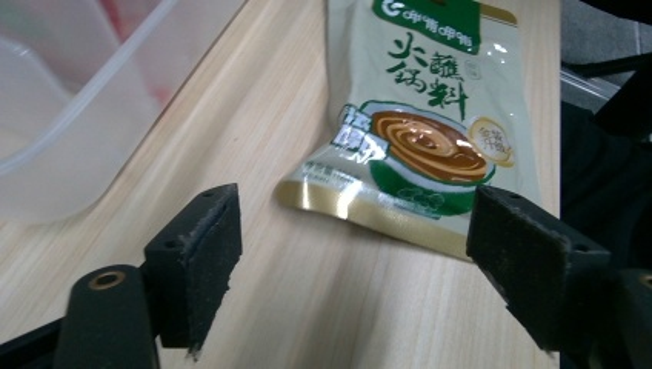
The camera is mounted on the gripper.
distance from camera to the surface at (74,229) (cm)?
~12.6 cm.

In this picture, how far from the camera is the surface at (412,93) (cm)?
~16.9 cm.

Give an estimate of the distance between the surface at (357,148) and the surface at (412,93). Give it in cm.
~5.5 cm.

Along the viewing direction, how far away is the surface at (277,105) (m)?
~0.167 m.

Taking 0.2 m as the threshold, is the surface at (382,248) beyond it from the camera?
No.

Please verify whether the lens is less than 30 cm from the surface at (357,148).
Yes.

